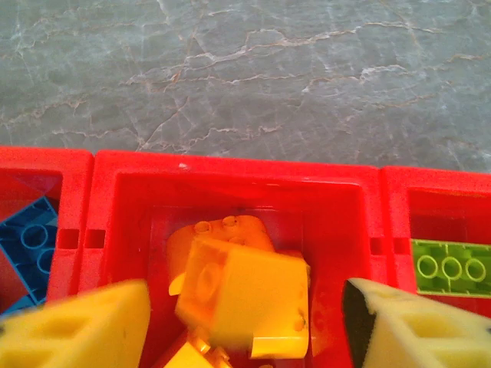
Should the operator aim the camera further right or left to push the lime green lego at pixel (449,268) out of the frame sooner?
Left.
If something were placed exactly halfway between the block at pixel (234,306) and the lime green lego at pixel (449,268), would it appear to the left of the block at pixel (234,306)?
No.
